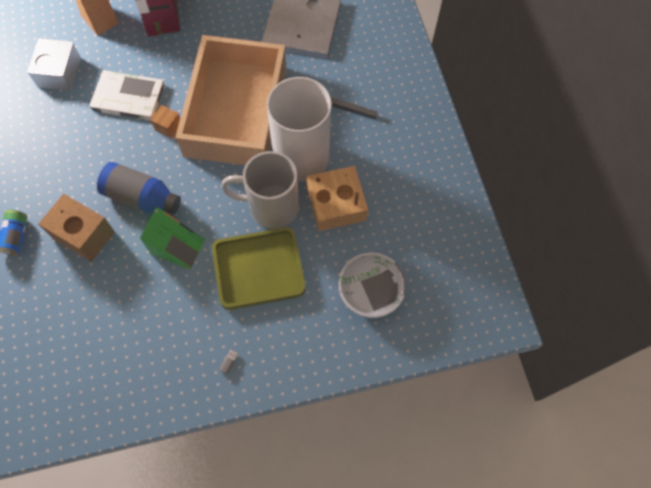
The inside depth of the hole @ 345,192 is 2.4 centimeters.
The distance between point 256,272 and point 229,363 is 14.1 centimeters.
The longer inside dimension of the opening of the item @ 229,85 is 18.0 centimeters.
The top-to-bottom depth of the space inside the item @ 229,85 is 5.1 centimeters.
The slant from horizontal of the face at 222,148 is 89 deg.
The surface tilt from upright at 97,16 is 0 deg.
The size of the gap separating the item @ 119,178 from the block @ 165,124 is 8.6 centimeters.
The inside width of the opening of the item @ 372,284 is 9.0 centimeters.
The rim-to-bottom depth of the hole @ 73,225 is 1.4 centimeters.
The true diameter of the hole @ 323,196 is 2.3 centimeters.
